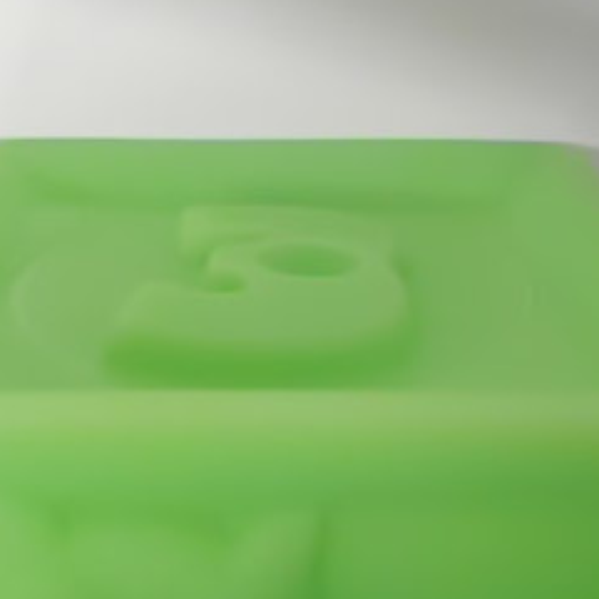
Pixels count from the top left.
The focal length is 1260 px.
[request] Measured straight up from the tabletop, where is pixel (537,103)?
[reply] about 0 mm
